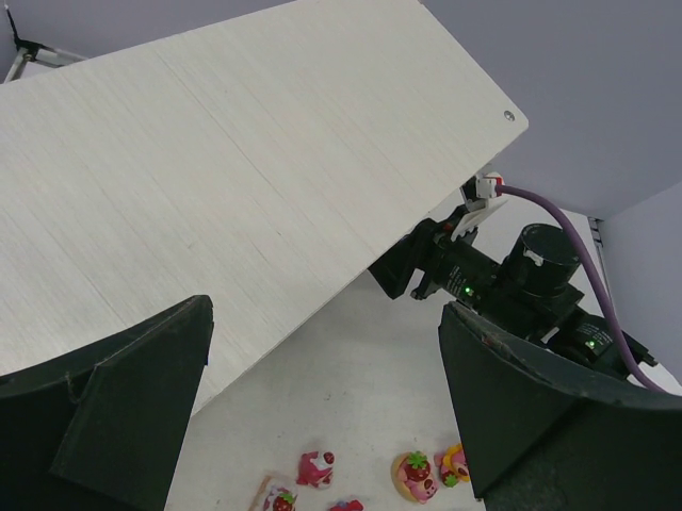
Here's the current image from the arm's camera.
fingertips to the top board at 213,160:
14.2cm
